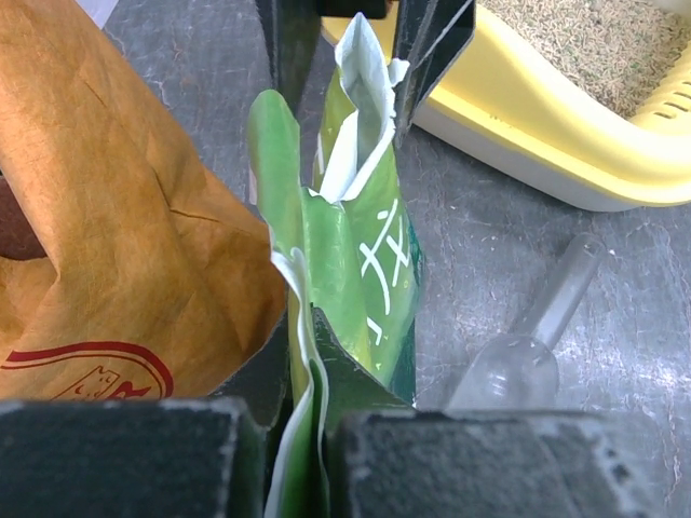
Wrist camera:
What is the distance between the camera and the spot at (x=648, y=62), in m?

0.455

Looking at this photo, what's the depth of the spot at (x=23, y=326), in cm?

24.6

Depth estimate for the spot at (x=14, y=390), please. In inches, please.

7.7

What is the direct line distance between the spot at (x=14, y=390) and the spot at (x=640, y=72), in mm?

545

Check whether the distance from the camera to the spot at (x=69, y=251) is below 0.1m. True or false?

False.

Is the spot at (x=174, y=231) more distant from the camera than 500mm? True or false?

False.

